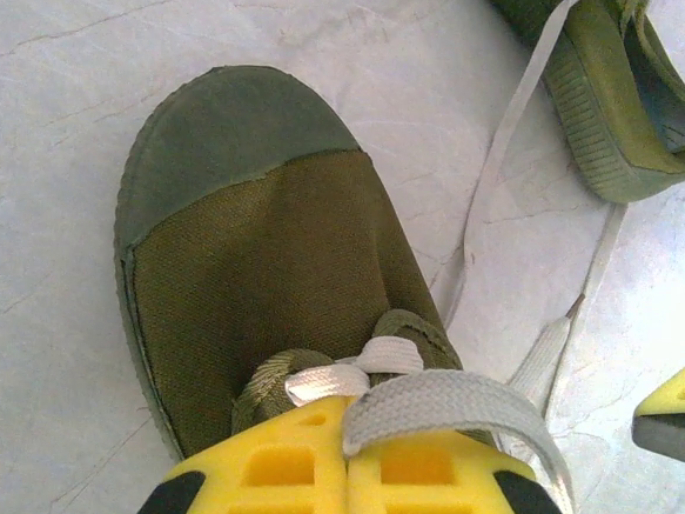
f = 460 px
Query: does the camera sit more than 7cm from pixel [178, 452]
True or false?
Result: true
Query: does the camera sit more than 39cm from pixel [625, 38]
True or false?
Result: false
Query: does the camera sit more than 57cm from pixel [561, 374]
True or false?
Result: false
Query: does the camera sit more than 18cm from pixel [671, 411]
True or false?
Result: false
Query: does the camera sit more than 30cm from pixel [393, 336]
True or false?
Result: false
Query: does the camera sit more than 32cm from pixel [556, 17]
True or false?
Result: false
